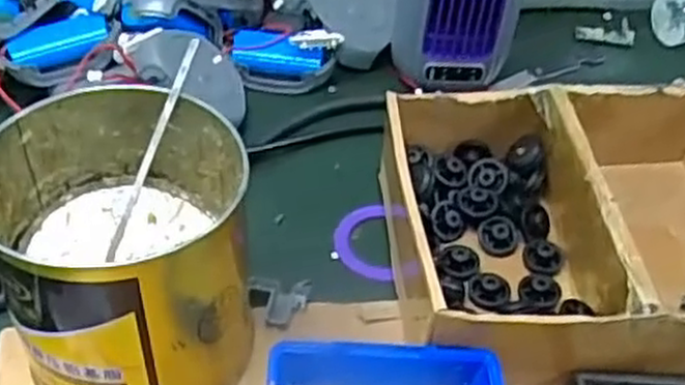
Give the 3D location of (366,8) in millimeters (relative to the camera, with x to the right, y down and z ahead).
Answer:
(17, -137, 633)

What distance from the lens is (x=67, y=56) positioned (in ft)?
1.785

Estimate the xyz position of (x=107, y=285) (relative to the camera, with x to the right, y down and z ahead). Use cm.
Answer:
(-10.5, 4.1, 36.3)

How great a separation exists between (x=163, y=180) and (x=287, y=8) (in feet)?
0.793

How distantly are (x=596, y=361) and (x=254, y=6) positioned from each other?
14.54 inches

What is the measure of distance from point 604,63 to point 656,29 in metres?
0.057

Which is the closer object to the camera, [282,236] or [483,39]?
[282,236]

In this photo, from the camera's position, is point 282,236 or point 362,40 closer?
point 282,236

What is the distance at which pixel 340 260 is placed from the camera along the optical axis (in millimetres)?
495

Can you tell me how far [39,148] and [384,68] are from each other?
0.950ft

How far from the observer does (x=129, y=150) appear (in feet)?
1.413

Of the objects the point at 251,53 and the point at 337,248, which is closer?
the point at 337,248

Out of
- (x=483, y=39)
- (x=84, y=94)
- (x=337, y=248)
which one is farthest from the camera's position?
(x=483, y=39)

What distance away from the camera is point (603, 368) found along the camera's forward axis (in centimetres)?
41.8

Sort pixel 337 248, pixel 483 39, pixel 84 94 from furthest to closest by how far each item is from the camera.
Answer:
pixel 483 39 > pixel 337 248 > pixel 84 94

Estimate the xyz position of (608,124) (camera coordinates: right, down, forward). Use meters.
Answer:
(0.164, -0.041, 0.528)

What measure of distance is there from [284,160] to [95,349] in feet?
0.681

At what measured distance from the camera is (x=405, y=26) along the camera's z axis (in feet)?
1.943

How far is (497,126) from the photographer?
1.703 feet

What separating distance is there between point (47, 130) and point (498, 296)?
10.05 inches

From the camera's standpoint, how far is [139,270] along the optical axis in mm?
363

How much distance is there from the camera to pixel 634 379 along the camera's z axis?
16.52 inches

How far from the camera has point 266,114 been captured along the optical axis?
0.587 m
